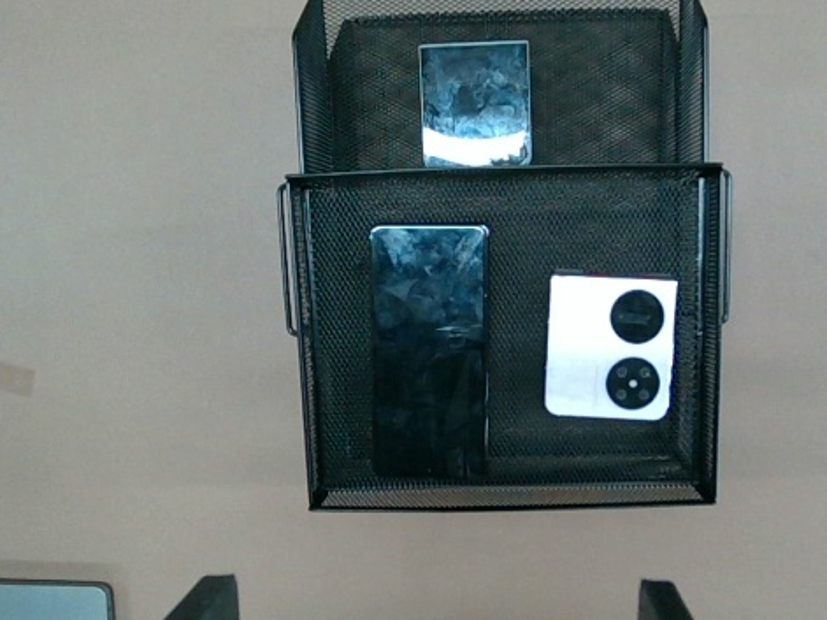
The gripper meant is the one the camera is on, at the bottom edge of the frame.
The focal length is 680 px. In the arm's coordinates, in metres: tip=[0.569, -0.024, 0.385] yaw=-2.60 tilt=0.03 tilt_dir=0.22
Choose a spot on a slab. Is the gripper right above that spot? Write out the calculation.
Slab: at (429, 353)
Going straight down, the gripper lands at: (478, 399)
Offset right in the picture ≈ -0.030 m
Offset up in the picture ≈ 0.028 m
Picture right, in the arm's axes = (cos(yaw), sin(yaw)) = (cos(-2.60), sin(-2.60)) = (-0.857, -0.516)
Picture up, in the arm's axes = (-sin(yaw), cos(yaw)) = (0.516, -0.857)
Move = offset right * picture right + offset up * picture up = -0.030 * (-0.857, -0.516) + 0.028 * (0.516, -0.857) = (0.040, -0.009) m
New position = tip + move = (0.569, -0.024) + (0.040, -0.009) = (0.609, -0.033) m
Length of the move = sqrt(0.040^2 + (-0.009)^2) = 0.041 m
Lined up (within 0.02 m)? 0.041 >= 0.02, so no
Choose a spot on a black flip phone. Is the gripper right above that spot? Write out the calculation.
Black flip phone: at (476, 104)
Going straight down, the gripper lands at: (478, 399)
Offset right in the picture ≈ 0.000 m
Offset up in the picture ≈ 0.188 m
Picture right, in the arm's axes = (cos(yaw), sin(yaw)) = (cos(-2.60), sin(-2.60)) = (-0.857, -0.516)
Picture up, in the arm's axes = (-sin(yaw), cos(yaw)) = (0.516, -0.857)
Move = offset right * picture right + offset up * picture up = 0.000 * (-0.857, -0.516) + 0.188 * (0.516, -0.857) = (0.097, -0.161) m
New position = tip + move = (0.569, -0.024) + (0.097, -0.161) = (0.666, -0.185) m
Length of the move = sqrt(0.097^2 + (-0.161)^2) = 0.188 m
Lined up (within 0.02 m)? 0.188 >= 0.02, so no
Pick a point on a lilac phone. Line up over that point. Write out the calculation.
Lilac phone: at (611, 346)
Going straight down, the gripper lands at: (478, 399)
Offset right in the picture ≈ 0.079 m
Offset up in the picture ≈ 0.033 m
Picture right, in the arm's axes = (cos(yaw), sin(yaw)) = (cos(-2.60), sin(-2.60)) = (-0.857, -0.516)
Picture up, in the arm's axes = (-sin(yaw), cos(yaw)) = (0.516, -0.857)
Move = offset right * picture right + offset up * picture up = 0.079 * (-0.857, -0.516) + 0.033 * (0.516, -0.857) = (-0.051, -0.069) m
New position = tip + move = (0.569, -0.024) + (-0.051, -0.069) = (0.518, -0.093) m
Length of the move = sqrt((-0.051)^2 + (-0.069)^2) = 0.086 m
Lined up already (within 0.02 m)? 0.086 >= 0.02, so no
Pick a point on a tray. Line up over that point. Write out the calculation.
Tray: at (503, 174)
Going straight down, the gripper lands at: (478, 399)
Offset right in the picture ≈ 0.016 m
Offset up in the picture ≈ 0.134 m
Picture right, in the arm's axes = (cos(yaw), sin(yaw)) = (cos(-2.60), sin(-2.60)) = (-0.857, -0.516)
Picture up, in the arm's axes = (-sin(yaw), cos(yaw)) = (0.516, -0.857)
Move = offset right * picture right + offset up * picture up = 0.016 * (-0.857, -0.516) + 0.134 * (0.516, -0.857) = (0.055, -0.123) m
New position = tip + move = (0.569, -0.024) + (0.055, -0.123) = (0.624, -0.147) m
Length of the move = sqrt(0.055^2 + (-0.123)^2) = 0.135 m
Lined up already (within 0.02 m)? 0.135 >= 0.02, so no
